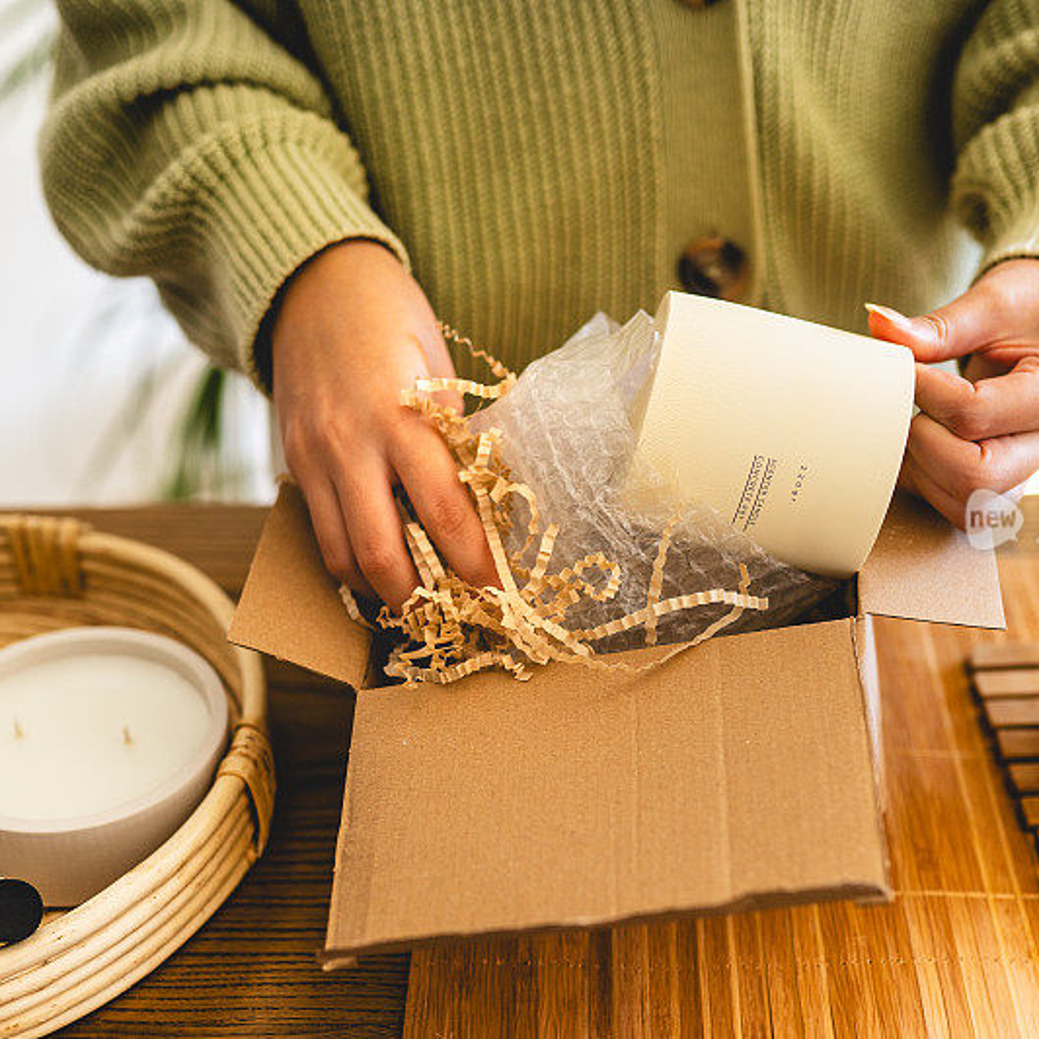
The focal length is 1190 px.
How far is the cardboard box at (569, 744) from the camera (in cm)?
46.3
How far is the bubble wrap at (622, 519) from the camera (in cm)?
53.8
